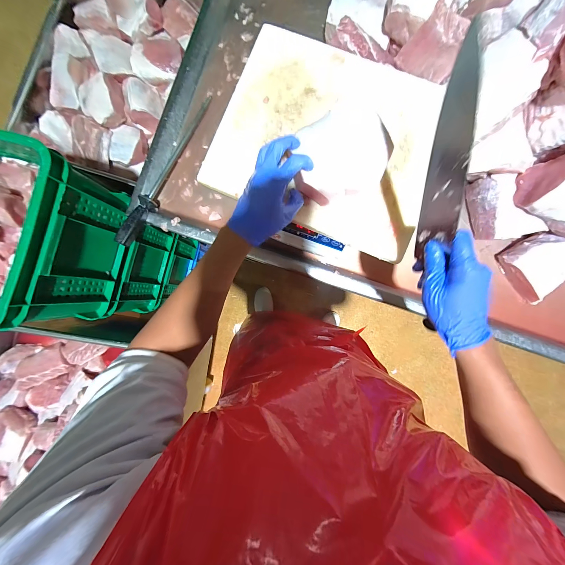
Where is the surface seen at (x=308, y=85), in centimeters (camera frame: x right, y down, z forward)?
(4.5, -34.6, 43.7)

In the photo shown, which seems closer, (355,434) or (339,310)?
(355,434)

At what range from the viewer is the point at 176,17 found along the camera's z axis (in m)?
0.837

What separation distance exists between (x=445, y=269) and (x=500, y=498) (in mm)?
225

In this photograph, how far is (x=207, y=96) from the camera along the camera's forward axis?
0.628m

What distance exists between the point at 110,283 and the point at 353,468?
75.6 centimetres

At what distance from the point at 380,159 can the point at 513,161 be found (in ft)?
1.079

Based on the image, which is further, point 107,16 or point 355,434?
point 107,16

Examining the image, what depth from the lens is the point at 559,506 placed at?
251 mm

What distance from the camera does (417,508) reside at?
0.150 m

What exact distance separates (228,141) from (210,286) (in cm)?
25.9

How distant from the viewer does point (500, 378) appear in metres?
0.291

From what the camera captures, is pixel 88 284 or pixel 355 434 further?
pixel 88 284

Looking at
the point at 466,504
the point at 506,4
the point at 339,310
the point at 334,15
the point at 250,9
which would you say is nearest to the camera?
the point at 466,504

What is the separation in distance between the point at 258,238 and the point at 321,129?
199 millimetres

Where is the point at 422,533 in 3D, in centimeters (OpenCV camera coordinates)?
(7.8, 13.9, 13.8)

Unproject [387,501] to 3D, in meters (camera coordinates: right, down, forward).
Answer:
(0.062, 0.129, 0.147)

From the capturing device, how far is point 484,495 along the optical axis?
169 mm

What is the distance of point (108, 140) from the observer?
0.808 m

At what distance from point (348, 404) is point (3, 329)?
2.019 ft

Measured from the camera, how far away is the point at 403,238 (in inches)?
16.13

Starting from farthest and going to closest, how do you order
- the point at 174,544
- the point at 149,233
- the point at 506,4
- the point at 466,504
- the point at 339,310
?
1. the point at 339,310
2. the point at 149,233
3. the point at 506,4
4. the point at 466,504
5. the point at 174,544

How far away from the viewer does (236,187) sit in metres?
0.431
